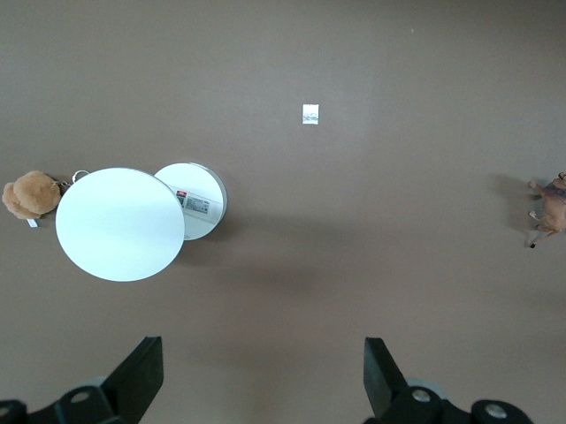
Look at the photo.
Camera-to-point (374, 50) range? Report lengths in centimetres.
51.4
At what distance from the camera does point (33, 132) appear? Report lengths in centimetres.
52.4
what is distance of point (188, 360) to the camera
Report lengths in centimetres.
59.9
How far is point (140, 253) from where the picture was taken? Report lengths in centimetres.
34.6
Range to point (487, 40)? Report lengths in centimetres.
51.5
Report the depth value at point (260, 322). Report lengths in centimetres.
58.9
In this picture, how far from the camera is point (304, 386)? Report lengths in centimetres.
61.3
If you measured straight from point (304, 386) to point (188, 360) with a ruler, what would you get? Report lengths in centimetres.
21.1
